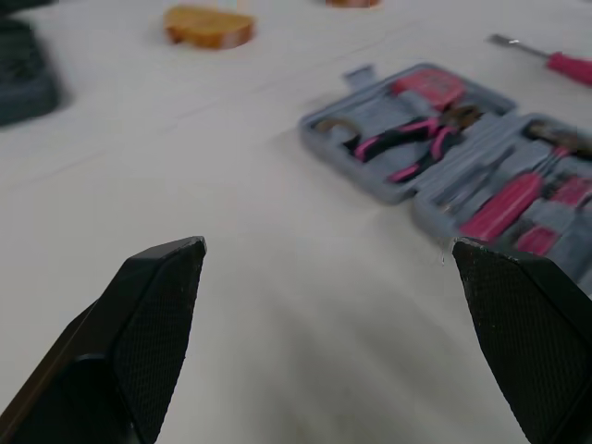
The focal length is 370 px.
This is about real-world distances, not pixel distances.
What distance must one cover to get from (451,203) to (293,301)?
14.2cm

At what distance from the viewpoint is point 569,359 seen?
0.061 m

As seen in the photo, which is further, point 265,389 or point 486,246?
point 265,389

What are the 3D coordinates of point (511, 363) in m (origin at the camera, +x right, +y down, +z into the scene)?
(0.044, 0.030, 0.076)

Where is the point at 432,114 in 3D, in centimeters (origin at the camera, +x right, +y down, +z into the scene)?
(12.7, -10.3, 34.9)

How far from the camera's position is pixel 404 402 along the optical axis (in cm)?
18.4

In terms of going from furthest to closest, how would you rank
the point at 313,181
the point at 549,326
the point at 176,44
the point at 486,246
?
the point at 176,44 → the point at 313,181 → the point at 486,246 → the point at 549,326

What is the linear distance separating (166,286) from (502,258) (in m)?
0.073

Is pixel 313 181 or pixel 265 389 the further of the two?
pixel 313 181

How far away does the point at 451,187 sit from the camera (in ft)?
0.917

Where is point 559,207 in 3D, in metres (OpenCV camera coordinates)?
(0.191, -0.011, 0.268)

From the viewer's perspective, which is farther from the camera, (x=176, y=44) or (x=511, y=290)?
(x=176, y=44)

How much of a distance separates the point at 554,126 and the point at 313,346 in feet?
1.004

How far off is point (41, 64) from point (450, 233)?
1.331ft

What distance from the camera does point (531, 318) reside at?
0.070 m

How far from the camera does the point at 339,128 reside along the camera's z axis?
1.083 feet

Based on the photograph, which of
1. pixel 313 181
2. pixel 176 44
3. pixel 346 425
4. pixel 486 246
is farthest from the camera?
pixel 176 44

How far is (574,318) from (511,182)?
26.0 centimetres

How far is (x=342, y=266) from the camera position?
240 mm

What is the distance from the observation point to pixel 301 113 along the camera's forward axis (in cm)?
35.7

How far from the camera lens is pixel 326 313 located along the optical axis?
0.218 metres

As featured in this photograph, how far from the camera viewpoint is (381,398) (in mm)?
187

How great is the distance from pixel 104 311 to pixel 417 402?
171mm
